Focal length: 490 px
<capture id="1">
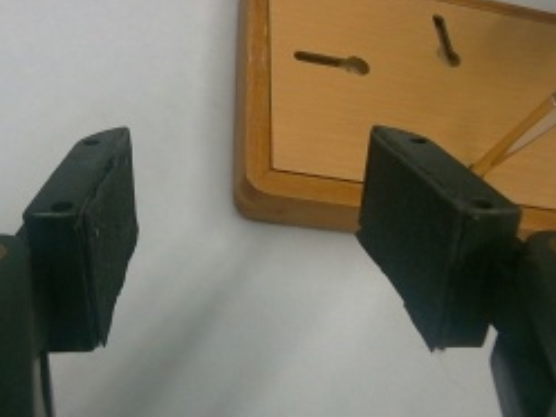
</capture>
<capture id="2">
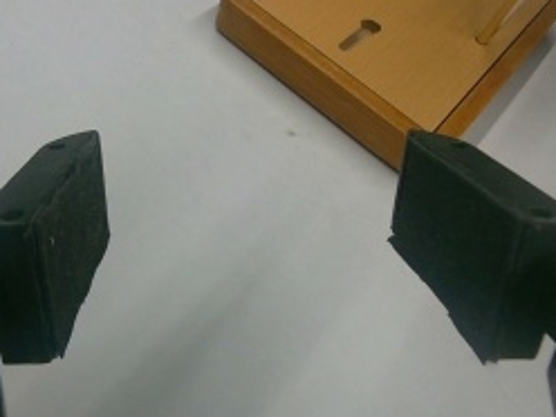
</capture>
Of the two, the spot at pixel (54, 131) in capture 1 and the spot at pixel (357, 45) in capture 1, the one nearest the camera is the spot at pixel (54, 131) in capture 1.
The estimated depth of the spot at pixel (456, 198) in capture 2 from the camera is 9.0 cm.
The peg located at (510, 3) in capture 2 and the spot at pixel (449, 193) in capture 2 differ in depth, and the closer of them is the spot at pixel (449, 193) in capture 2.
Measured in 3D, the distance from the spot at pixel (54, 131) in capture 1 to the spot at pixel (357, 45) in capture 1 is 12.2 cm.
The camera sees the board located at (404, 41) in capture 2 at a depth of 23.1 cm.
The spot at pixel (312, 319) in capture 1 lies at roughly 16.1 cm from the camera.
